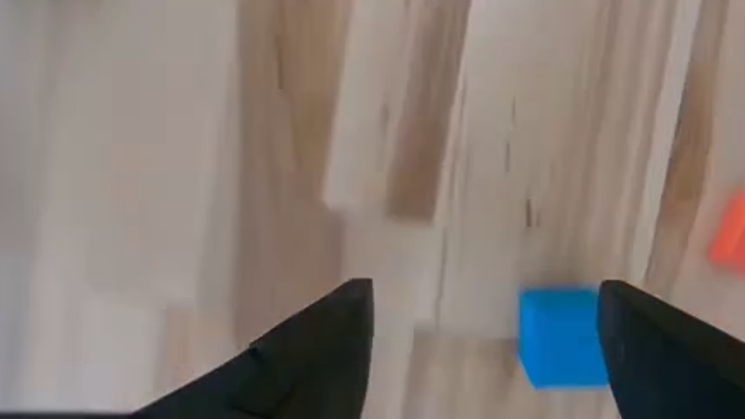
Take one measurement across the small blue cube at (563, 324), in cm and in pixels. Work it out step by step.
Real size ~ 3.8 cm
Endpoints: (563, 285), (563, 387)
Apparent size = 387 - 285 = 102 px
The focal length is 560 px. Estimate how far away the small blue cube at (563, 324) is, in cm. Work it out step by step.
Distance = focal length * real size / apparent size = 560 * 3.8 / 102 = 20.9 cm
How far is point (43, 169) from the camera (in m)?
0.214
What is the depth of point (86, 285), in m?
0.219
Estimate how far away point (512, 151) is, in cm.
21.8
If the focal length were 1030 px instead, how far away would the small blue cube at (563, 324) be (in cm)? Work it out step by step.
Distance = focal length * real size / apparent size = 1030 * 3.8 / 102 = 38.4 cm
